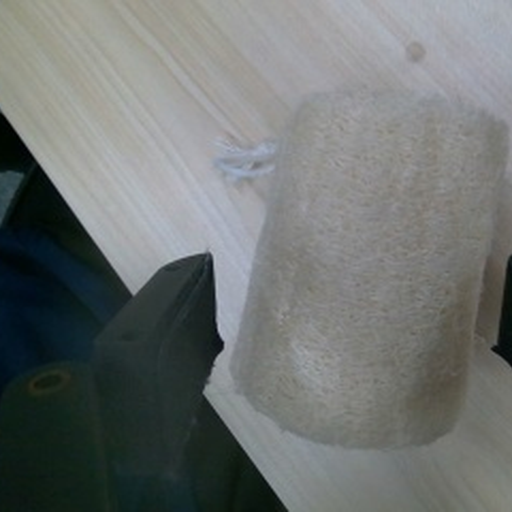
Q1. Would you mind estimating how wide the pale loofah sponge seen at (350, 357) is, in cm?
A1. 5.3 cm

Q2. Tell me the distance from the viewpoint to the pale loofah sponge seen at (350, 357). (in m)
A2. 0.104 m

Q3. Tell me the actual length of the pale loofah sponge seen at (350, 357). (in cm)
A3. 7.9 cm

